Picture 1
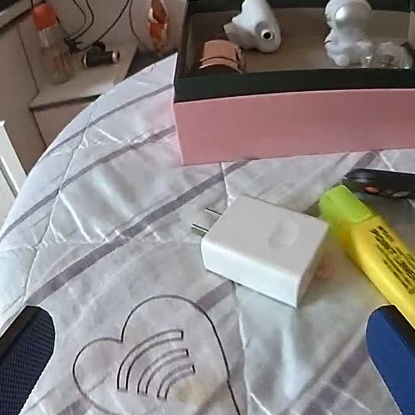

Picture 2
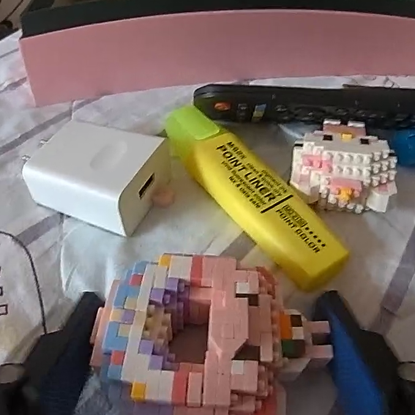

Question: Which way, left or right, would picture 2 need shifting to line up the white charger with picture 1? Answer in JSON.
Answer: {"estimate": "right"}

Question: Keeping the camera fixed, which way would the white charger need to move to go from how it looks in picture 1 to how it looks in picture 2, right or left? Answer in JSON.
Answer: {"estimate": "left"}

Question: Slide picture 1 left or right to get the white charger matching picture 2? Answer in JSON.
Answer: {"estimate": "left"}

